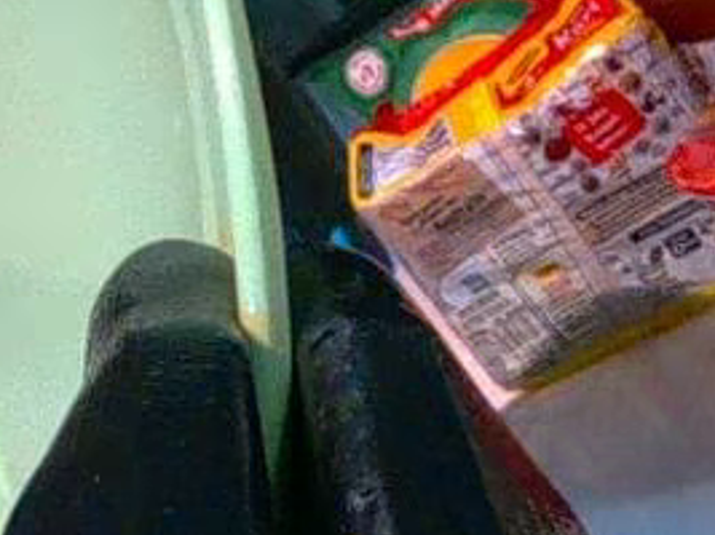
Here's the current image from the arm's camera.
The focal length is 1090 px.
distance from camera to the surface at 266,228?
8 centimetres
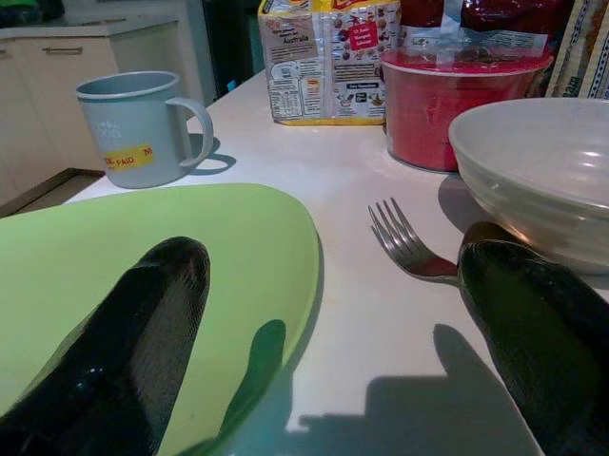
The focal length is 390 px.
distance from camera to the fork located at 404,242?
23 centimetres
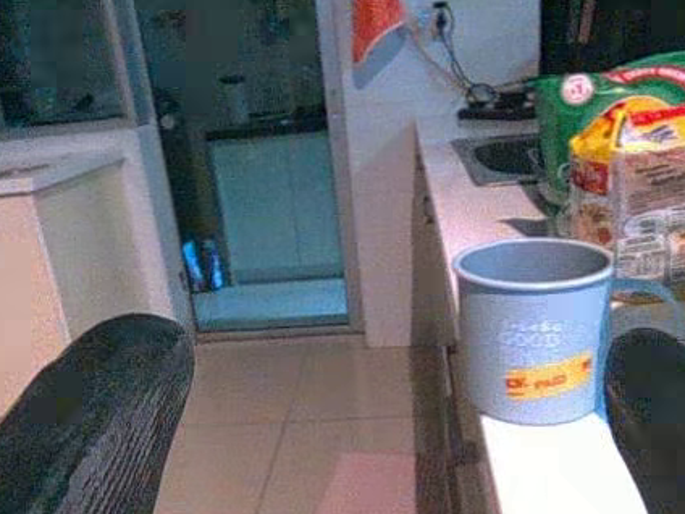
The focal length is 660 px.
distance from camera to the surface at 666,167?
45 centimetres
